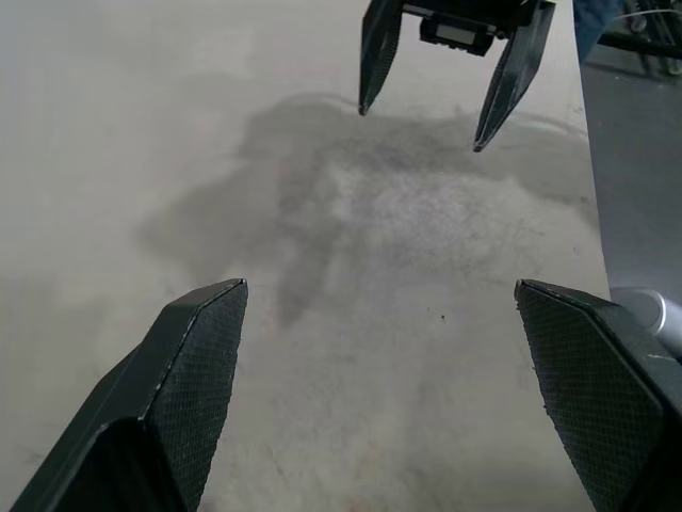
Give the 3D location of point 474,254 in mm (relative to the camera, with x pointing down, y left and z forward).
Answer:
(-2, -91, 287)

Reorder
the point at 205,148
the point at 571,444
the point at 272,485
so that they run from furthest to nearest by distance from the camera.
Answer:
the point at 205,148
the point at 272,485
the point at 571,444

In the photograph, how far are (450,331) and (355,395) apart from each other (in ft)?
0.23

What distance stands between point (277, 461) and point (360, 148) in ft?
0.75

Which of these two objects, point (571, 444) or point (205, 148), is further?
point (205, 148)

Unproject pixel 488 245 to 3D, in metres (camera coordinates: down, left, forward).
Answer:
(-0.008, -0.102, 0.293)

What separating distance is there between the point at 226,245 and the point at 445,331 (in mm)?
147

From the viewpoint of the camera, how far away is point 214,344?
83 mm

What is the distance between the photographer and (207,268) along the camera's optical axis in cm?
26.1

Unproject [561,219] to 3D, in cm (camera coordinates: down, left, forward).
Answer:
(-2.9, -16.5, 31.5)

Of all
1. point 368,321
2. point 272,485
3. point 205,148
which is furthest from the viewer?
point 205,148

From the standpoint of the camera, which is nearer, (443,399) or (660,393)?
(660,393)

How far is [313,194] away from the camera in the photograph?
30.2 centimetres

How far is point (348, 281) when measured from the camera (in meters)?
0.26

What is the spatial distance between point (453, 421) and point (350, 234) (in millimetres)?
132

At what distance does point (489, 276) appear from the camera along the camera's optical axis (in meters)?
0.28

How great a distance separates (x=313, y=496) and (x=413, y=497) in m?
0.05

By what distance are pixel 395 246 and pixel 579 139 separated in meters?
0.22

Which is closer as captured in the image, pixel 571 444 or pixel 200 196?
pixel 571 444

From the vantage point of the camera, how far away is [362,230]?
28.8cm

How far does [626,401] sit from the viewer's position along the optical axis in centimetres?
6.4

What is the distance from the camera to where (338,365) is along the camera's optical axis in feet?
0.76

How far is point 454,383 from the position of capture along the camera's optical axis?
232mm
